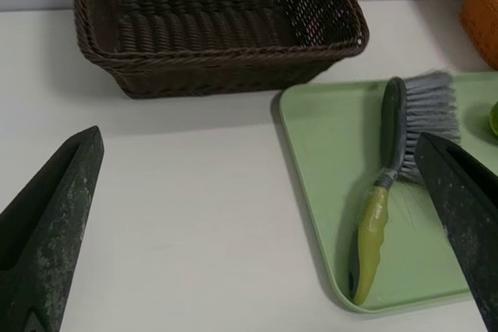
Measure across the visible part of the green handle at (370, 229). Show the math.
True size ≈ 11.7 cm
Edge pixels: (357, 304), (379, 186)
Apparent size = sqrt((379 - 357)^2 + (304 - 186)^2) = 120 px
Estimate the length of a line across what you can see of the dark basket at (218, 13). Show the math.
True size ≈ 29.5 cm
Edge pixels: (75, 17), (357, 4)
Apparent size = sqrt((357 - 75)^2 + (17 - 4)^2) = 282 px
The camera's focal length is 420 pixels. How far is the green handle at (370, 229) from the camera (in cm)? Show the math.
Distance = focal length * true size / apparent size = 420 * 11.7 / 120 = 41.0 cm
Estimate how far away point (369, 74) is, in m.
0.548
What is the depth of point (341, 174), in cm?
46.1
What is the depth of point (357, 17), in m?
0.445
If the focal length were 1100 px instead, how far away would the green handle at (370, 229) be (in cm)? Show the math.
Distance = focal length * true size / apparent size = 1100 * 11.7 / 120 = 107.2 cm
